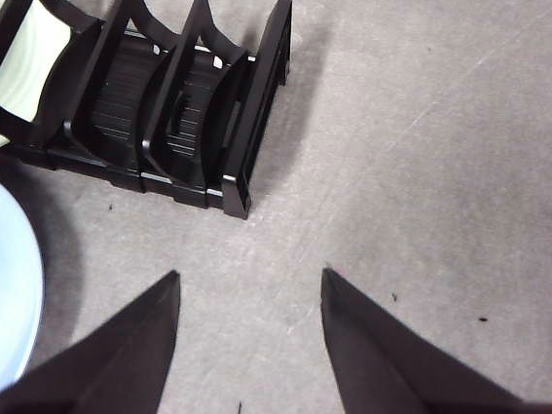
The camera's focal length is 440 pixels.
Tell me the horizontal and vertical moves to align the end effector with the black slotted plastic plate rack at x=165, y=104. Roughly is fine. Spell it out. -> five centimetres left and two centimetres up
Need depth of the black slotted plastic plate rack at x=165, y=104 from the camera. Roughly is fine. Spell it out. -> twenty-four centimetres
